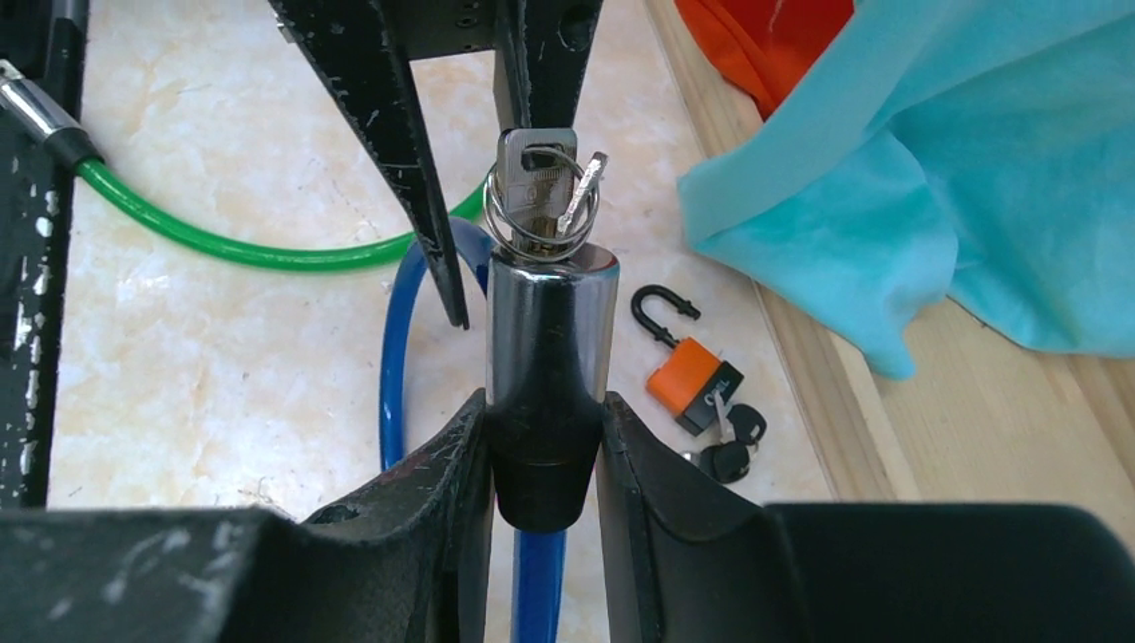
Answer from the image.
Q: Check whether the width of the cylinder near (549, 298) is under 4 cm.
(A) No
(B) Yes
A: (B) Yes
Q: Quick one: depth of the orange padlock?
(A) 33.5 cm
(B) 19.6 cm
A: (A) 33.5 cm
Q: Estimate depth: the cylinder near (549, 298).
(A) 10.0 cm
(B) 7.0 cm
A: (A) 10.0 cm
